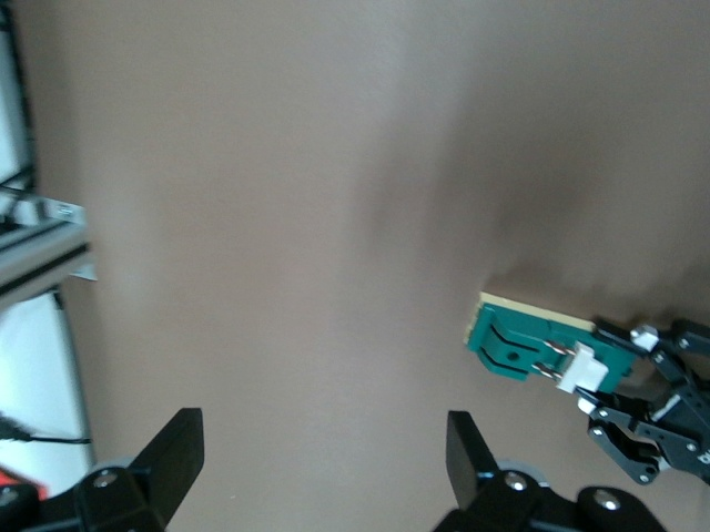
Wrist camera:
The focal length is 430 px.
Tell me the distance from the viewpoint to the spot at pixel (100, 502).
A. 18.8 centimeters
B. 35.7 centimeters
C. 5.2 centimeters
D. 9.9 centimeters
D.
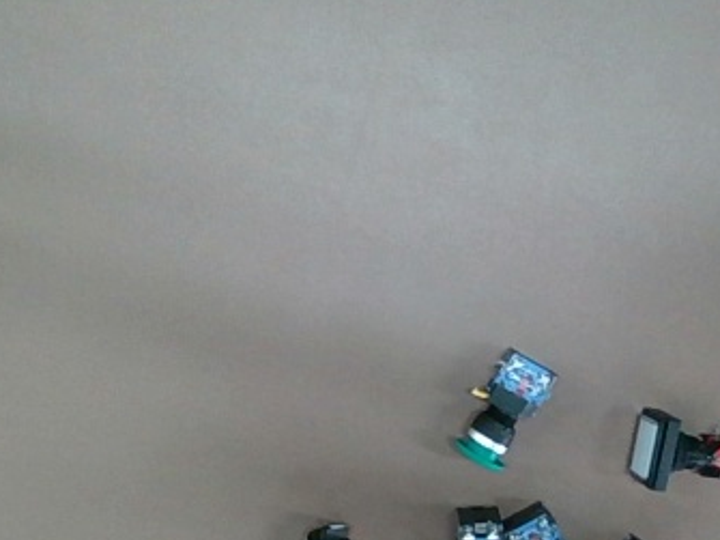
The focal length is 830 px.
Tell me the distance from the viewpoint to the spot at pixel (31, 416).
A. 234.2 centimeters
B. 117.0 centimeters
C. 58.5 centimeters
C.
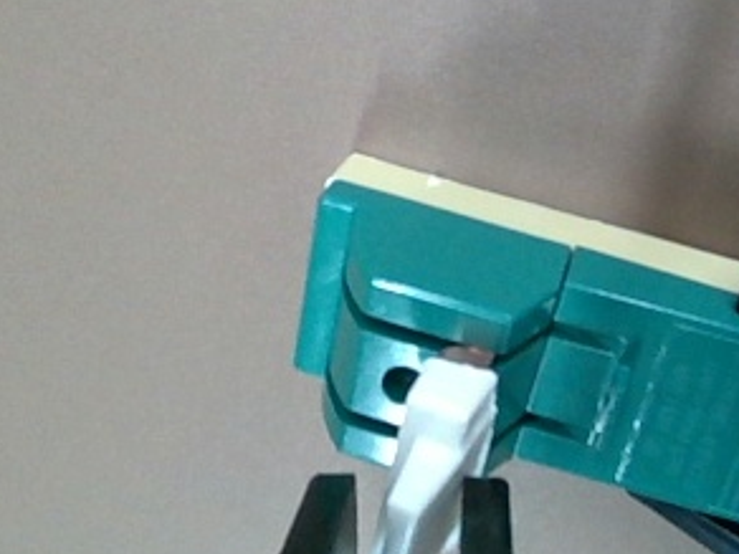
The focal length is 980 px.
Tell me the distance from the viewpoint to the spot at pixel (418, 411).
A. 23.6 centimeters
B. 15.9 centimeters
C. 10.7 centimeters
B.
